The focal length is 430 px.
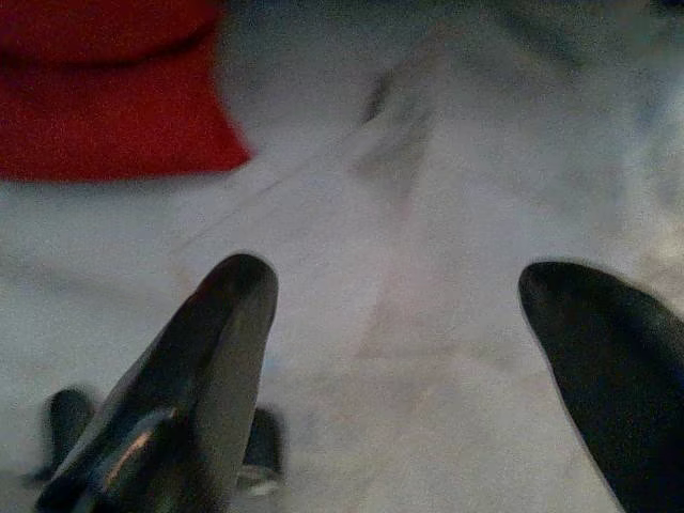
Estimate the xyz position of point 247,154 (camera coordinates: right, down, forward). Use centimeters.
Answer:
(-15.2, -15.5, 68.8)

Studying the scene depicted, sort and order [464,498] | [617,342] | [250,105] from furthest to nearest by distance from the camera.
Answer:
[250,105] > [464,498] > [617,342]

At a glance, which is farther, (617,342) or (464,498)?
(464,498)

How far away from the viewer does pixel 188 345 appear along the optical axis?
6.3 cm

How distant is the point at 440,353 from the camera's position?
25.27 inches

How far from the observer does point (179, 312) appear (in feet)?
0.237

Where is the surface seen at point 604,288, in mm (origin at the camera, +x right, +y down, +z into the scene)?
(47, 6, 77)

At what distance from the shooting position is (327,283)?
25.35 inches

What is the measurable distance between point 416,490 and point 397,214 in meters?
0.405

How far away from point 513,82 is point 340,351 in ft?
1.998

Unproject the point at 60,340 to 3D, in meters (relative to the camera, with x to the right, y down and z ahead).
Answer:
(-0.405, 0.127, 0.617)

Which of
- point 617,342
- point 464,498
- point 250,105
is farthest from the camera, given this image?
point 250,105

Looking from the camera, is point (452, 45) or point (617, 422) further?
point (452, 45)

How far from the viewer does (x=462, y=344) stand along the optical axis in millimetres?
646

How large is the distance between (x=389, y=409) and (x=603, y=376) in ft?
1.939

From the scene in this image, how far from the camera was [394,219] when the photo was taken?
2.207 feet

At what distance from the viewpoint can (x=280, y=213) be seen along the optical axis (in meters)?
0.665

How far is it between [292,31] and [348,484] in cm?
78.6

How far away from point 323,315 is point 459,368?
21.6 cm

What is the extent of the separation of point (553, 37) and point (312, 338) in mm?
751

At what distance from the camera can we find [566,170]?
805 millimetres

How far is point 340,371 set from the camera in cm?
62.7

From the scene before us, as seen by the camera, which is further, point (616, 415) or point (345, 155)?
point (345, 155)
